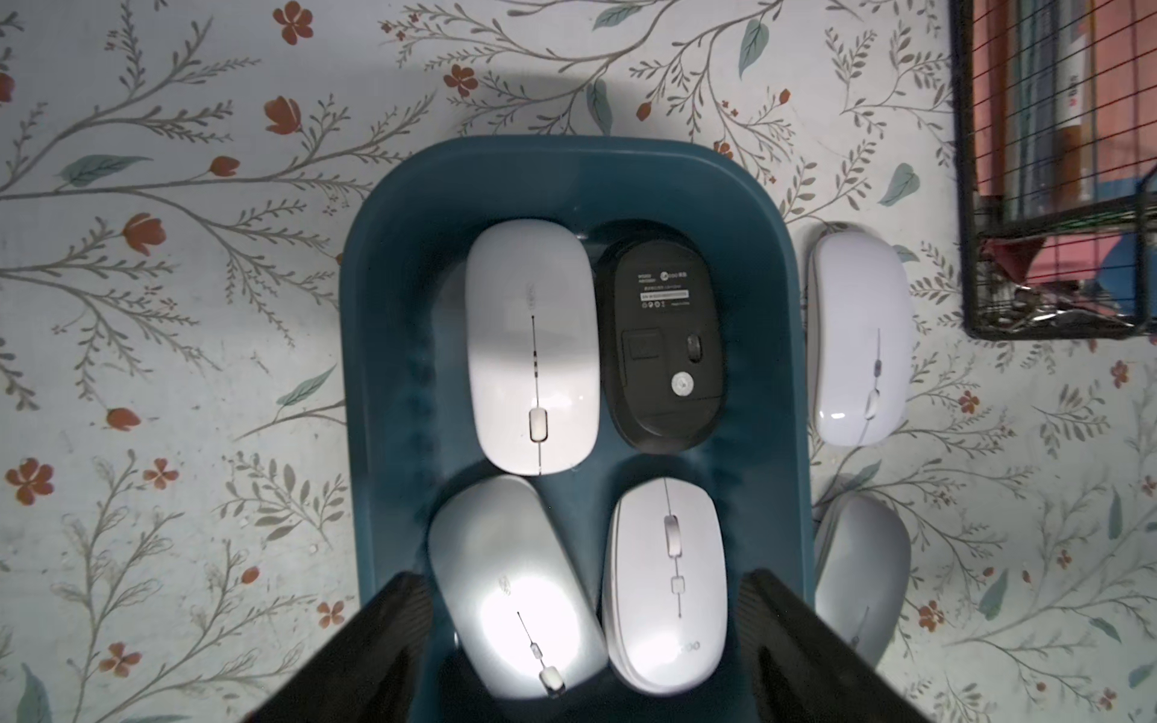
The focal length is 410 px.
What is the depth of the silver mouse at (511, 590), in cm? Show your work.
Real size ≈ 5.4 cm
Opposite edges: (452, 618), (571, 564)
Size in the image = √((571 - 452)² + (618 - 564)²) = 131 px
Depth = focal length × real size / size in the image = 410 × 5.4 / 131 = 16.9 cm
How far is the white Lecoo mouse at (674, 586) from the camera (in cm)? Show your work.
Real size ≈ 5.9 cm
Opposite edges: (603, 586), (726, 586)
Size in the image = 726 - 603 = 123 px
Depth = focal length × real size / size in the image = 410 × 5.9 / 123 = 19.7 cm
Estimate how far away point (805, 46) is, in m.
0.228
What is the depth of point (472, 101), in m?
0.195
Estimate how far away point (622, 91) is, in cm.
20.8
